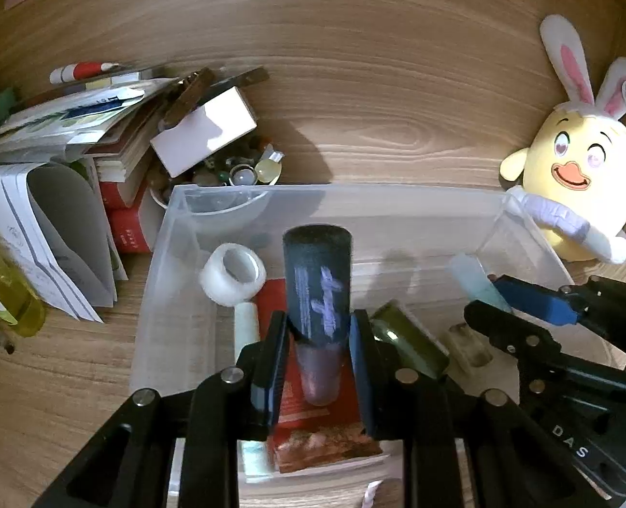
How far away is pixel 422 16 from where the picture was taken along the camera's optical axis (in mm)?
185

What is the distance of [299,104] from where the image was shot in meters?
0.244

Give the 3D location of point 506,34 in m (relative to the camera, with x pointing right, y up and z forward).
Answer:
(0.195, 0.221, 0.188)

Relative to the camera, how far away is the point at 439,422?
0.057 metres

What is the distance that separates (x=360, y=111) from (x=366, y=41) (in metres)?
0.071

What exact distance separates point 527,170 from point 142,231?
395 mm

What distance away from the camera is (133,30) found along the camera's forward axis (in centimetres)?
16.1

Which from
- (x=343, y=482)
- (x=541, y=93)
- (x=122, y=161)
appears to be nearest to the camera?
(x=343, y=482)

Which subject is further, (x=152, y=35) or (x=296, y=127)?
(x=296, y=127)

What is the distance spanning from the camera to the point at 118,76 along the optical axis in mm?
155

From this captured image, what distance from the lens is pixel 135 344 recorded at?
10.0 cm

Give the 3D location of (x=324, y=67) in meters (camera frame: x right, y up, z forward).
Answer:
(0.009, 0.161, 0.221)

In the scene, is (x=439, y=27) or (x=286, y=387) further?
(x=439, y=27)

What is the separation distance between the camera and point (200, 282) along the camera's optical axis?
0.599 ft

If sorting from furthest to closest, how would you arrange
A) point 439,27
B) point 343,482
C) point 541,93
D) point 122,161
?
1. point 541,93
2. point 439,27
3. point 122,161
4. point 343,482

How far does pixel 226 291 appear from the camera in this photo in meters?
0.176

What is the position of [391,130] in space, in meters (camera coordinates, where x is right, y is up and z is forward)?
(0.078, 0.124, 0.274)

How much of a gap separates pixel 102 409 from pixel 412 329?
0.204m

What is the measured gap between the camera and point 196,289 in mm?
179

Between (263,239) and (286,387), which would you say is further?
(263,239)

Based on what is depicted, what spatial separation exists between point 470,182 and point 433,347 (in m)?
0.272

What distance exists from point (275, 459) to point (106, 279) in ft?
0.547

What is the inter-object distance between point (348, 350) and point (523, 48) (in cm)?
34.1
